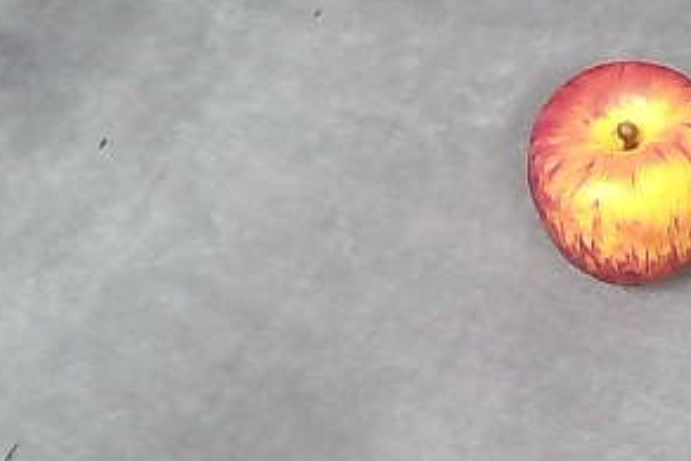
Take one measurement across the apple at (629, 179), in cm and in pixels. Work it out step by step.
Physical span ≈ 7.6 cm
Edges: (629, 62), (629, 282)
Span in pixels = 282 - 62 = 220 px
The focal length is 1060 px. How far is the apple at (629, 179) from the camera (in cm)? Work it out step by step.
Depth = focal length · physical span / span in pixels = 1060 · 7.6 / 220 = 36.6 cm
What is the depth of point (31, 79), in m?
0.55
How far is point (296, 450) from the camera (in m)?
0.41
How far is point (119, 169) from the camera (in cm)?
50.6
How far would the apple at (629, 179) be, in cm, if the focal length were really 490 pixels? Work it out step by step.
Depth = focal length · physical span / span in pixels = 490 · 7.6 / 220 = 16.9 cm
